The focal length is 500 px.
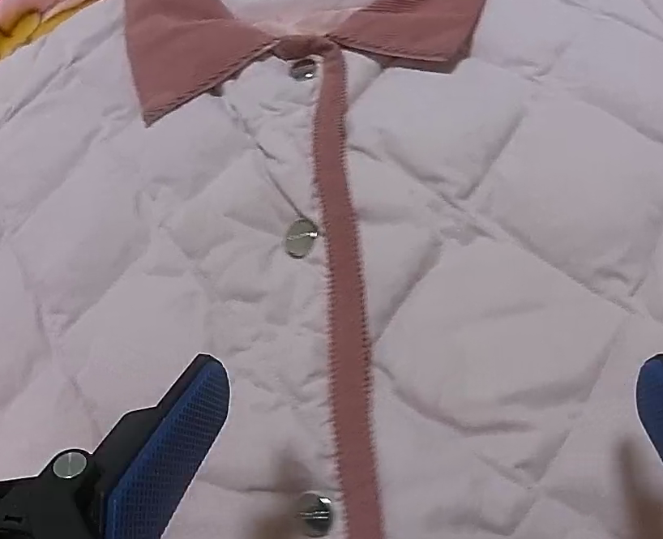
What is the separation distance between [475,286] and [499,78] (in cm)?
10.4

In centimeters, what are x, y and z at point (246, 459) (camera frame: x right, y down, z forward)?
(-3.0, 6.3, 15.9)

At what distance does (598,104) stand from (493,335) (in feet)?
0.389

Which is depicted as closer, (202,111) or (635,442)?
(635,442)

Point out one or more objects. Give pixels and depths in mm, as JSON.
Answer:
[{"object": "dusty-rose collar", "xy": [429, 9], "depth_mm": 226}]

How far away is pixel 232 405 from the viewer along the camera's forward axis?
168 mm

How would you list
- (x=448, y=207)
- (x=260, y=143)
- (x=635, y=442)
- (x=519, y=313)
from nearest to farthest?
1. (x=635, y=442)
2. (x=519, y=313)
3. (x=448, y=207)
4. (x=260, y=143)

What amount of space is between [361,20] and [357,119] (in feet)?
0.217

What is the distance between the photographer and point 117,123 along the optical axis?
24.0 centimetres

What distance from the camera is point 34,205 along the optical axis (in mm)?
229

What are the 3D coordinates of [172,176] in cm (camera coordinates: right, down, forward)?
(-7.4, -4.1, 21.8)

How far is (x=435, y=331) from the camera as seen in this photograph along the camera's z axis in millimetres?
166

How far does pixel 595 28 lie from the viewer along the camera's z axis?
209 mm

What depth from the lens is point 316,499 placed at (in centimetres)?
14.9

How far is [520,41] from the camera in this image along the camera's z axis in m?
0.213

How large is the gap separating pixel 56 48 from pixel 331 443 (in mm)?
301

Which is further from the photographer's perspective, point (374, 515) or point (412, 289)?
point (412, 289)

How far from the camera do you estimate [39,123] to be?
25.1 centimetres
